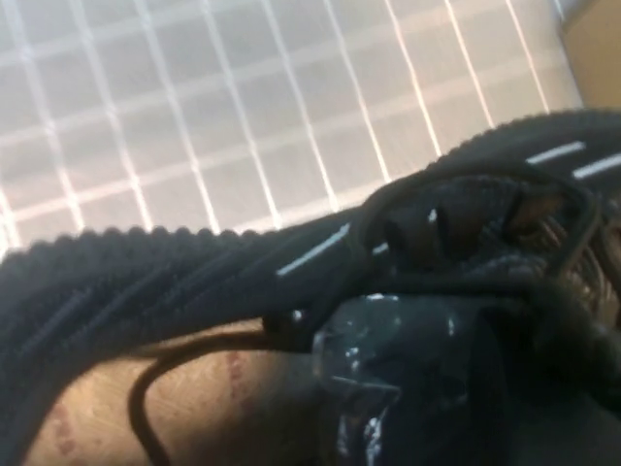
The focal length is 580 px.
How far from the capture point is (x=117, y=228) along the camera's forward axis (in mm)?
358

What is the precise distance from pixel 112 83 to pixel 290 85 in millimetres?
114

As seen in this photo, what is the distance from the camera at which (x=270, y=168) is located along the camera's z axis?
37.6 cm

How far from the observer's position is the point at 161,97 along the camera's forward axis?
37.5 centimetres

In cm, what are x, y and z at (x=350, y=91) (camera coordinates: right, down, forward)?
(3.2, -9.7, 38.5)

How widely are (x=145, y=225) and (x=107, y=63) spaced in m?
0.107

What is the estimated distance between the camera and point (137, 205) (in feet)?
1.207

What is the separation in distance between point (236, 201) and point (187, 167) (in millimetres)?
38

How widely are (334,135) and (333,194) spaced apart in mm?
39

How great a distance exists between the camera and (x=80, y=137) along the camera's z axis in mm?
369

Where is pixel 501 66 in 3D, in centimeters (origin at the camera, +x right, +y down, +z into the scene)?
(13.3, -11.6, 39.4)

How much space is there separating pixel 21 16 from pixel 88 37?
0.044 m

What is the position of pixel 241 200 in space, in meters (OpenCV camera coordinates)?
(-0.039, -0.025, 0.373)

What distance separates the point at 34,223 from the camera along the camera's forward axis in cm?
36.2

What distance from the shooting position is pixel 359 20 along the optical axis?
39.0 centimetres

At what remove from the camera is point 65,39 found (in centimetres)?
37.4

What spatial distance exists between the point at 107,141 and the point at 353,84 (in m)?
0.163

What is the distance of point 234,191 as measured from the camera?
373 millimetres
